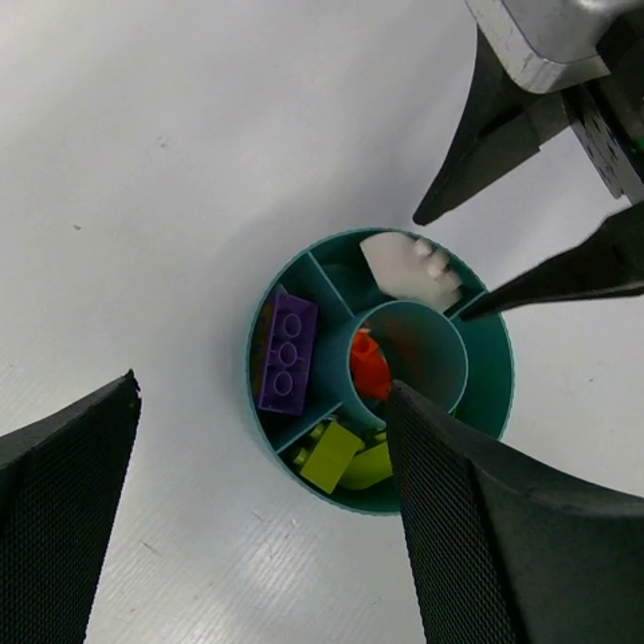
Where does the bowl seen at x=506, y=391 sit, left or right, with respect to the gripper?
right
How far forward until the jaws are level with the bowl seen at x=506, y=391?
7.5cm
